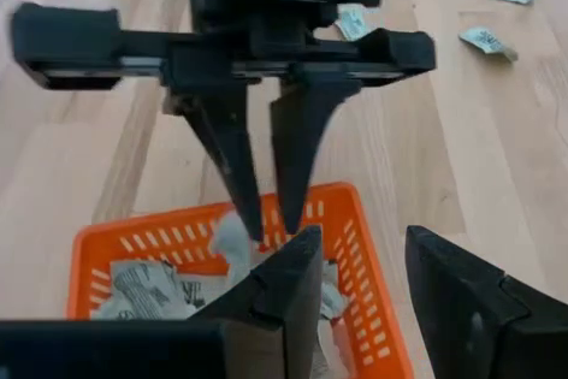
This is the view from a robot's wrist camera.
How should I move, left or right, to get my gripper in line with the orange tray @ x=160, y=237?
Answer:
left
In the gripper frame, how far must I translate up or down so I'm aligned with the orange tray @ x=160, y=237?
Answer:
2.1 inches down
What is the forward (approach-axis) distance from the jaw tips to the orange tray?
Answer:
3.8 inches
